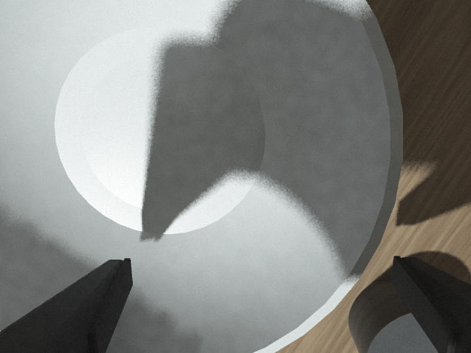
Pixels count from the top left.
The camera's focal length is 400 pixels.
the cylinder at pixel (385, 322) fingertip range: 0.046 m
the point at (181, 250) fingertip range: 0.030 m
the bowl at pixel (195, 161) fingertip range: 0.041 m
the point at (462, 174) fingertip range: 0.077 m
